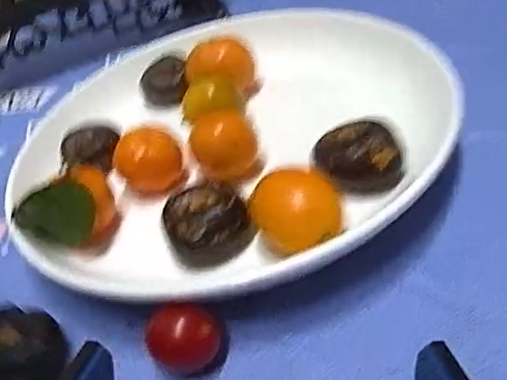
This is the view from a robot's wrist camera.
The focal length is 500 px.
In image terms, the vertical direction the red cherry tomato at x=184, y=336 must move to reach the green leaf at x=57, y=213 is up.
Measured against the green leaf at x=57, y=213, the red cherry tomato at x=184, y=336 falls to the right in the image.
